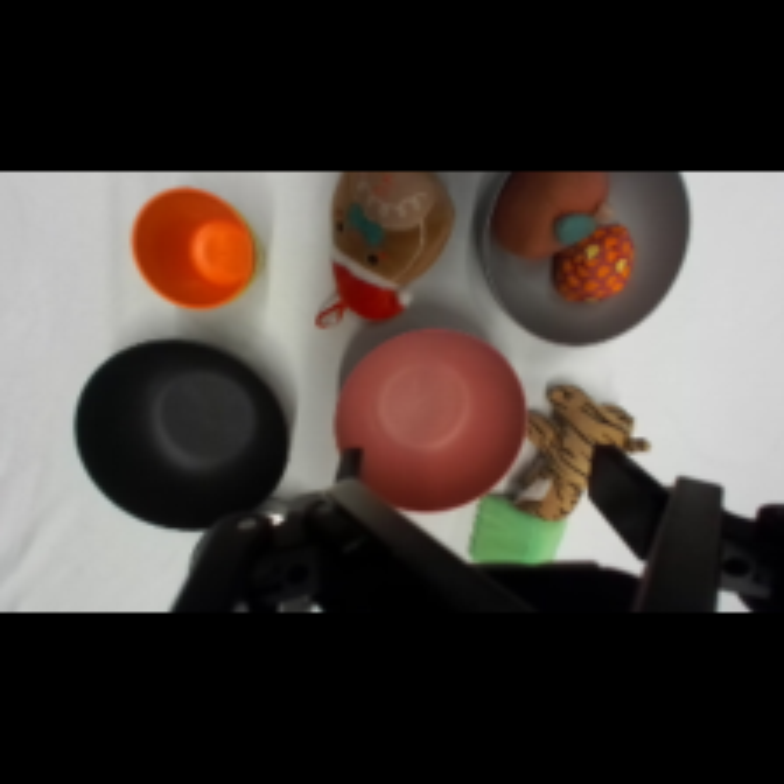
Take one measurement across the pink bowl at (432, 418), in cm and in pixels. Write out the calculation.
Actual span ≈ 17.3 cm
Opposite edges: (337, 420), (523, 420)
Span in the image = 523 - 337 = 186 px
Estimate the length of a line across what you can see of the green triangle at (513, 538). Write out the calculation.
Actual span ≈ 9.0 cm
Opposite edges: (472, 524), (555, 553)
Span in the image = sqrt((555 - 472)^2 + (553 - 524)^2) = 88 px
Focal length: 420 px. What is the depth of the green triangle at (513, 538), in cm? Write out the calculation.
Distance = focal length * actual span / span in the image = 420 * 9.0 / 88 = 43.0 cm
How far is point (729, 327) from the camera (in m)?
0.450
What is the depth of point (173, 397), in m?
0.409
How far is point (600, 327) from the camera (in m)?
0.393
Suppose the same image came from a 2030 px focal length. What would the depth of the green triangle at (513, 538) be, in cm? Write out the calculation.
Distance = focal length * actual span / span in the image = 2030 * 9.0 / 88 = 207.6 cm
